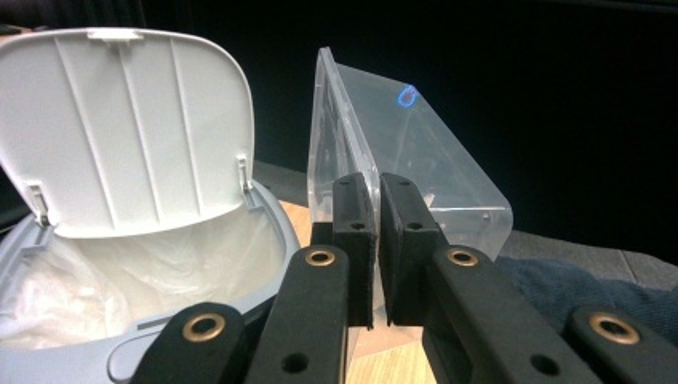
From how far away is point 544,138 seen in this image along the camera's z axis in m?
1.156

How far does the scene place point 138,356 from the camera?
0.547ft

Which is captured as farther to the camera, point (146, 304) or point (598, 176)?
point (598, 176)

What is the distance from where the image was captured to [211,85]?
0.262 meters

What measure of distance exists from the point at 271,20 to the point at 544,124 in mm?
999

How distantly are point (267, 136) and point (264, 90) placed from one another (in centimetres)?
21.1

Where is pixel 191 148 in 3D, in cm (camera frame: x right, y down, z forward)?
(-11.8, -3.5, 27.6)

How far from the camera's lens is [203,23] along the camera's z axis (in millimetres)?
1309

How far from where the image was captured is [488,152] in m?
1.239

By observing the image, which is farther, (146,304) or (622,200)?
(622,200)

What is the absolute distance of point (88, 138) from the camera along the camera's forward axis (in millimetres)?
244

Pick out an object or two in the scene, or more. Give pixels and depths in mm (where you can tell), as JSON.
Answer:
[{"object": "lid", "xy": [120, 130], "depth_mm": 251}, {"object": "plastic bag liner", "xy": [162, 272], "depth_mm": 343}, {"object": "clear tub", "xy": [416, 160]}]

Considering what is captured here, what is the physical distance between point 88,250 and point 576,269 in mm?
577

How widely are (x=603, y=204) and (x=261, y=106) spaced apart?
52.49 inches

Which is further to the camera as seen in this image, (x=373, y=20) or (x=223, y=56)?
(x=373, y=20)

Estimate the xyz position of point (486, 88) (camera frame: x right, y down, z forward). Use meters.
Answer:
(0.483, -0.339, 1.130)

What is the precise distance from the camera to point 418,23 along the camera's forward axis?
109.3 centimetres

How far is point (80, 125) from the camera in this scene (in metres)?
0.238
